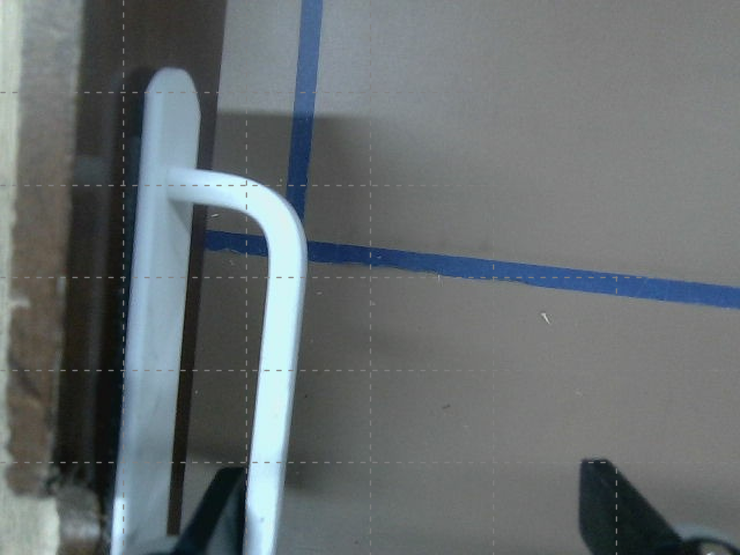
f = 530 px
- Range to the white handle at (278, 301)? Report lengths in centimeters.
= 13.1
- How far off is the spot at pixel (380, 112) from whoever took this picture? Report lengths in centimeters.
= 25.2
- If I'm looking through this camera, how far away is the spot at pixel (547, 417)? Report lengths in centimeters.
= 25.5
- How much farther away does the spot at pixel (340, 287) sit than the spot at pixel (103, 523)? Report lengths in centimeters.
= 13.6
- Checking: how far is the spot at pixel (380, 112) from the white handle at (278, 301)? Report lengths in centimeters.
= 14.9
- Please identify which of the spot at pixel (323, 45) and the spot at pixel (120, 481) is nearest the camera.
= spot at pixel (120, 481)
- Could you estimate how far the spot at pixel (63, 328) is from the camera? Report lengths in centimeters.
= 11.1
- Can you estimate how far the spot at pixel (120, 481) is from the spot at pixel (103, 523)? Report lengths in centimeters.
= 1.0
